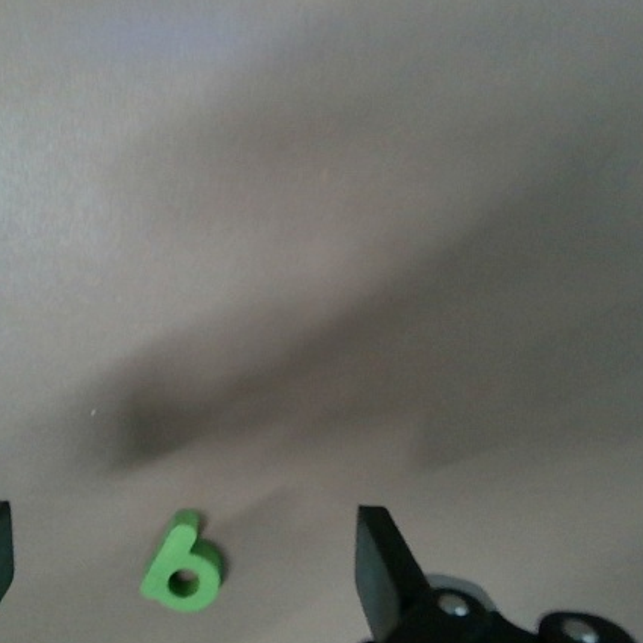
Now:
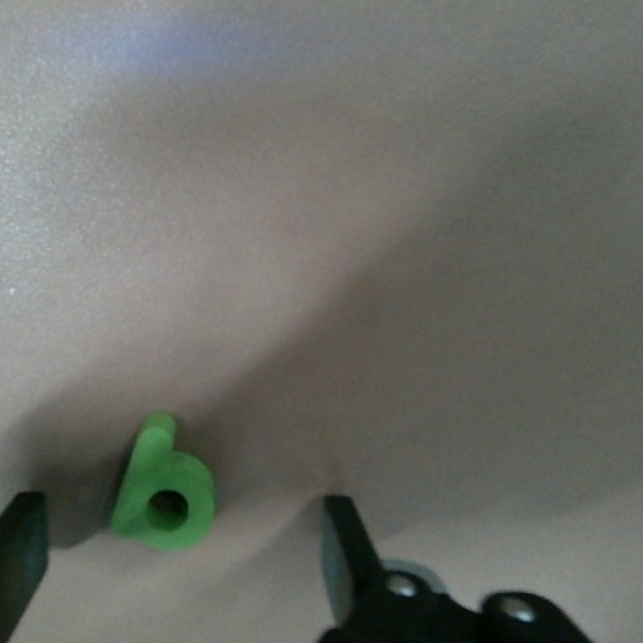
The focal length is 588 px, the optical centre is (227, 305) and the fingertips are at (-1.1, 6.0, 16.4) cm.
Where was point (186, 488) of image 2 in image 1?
[200, 570]
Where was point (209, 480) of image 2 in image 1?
[219, 566]
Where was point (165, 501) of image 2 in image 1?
[183, 576]
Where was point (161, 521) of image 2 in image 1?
[179, 589]
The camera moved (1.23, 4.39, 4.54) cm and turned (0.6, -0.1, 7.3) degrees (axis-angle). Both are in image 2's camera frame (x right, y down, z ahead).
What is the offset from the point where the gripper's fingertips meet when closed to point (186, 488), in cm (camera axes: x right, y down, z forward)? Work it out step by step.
Match in image 1: (200, 570)
Lens distortion: small
Without the rotation = (200, 570) rotated by (-0.6, 0.1, -7.3) degrees = (235, 579)
Shift in y = 579 - 488 = 91 px
Pixels from centre = 579 - 305 = 274 px
Depth = (focal length · move down - pixels from centre · move ahead) / shift = (588 · 4.39 - 274 · 4.54) / 91 = (2581.32 - 1243.96) / 91 = 1337.36 / 91 = 14.7 cm
Right of the camera = (x - centre x) · depth / focal length = (186 - 227) · 14.7 / 588 = -1.0 cm
Down from the camera = (y - centre y) · depth / focal length = (488 - 305) · 14.7 / 588 = 4.6 cm
From the fingertips = (right, down, depth) - fingertips = (-1.0, 4.6, 14.7) - (-1.1, 6.0, 16.4) = (0.1, -1.4, -1.7) cm
If I closed now, would that point be between the fingertips? maybe
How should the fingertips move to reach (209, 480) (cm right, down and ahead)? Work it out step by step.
Match in image 1: (219, 566)
Lens distortion: small
Without the rotation = (219, 566) rotated by (-0.6, 0.1, -7.3) degrees = (254, 572)
Shift in y = 572 - 480 = 92 px
Pixels from centre = 572 - 305 = 267 px
Depth = (focal length · move down - pixels from centre · move ahead) / shift = (588 · 4.39 - 267 · 4.54) / 92 = (2581.32 - 1212.18) / 92 = 1369.14 / 92 = 14.9 cm
Right of the camera = (x - centre x) · depth / focal length = (209 - 227) · 14.9 / 588 = -0.5 cm
Down from the camera = (y - centre y) · depth / focal length = (480 - 305) · 14.9 / 588 = 4.4 cm
From the fingertips = (right, down, depth) - fingertips = (-0.5, 4.4, 14.9) - (-1.1, 6.0, 16.4) = (0.6, -1.6, -1.5) cm
If I closed now, would that point be between the fingertips? maybe
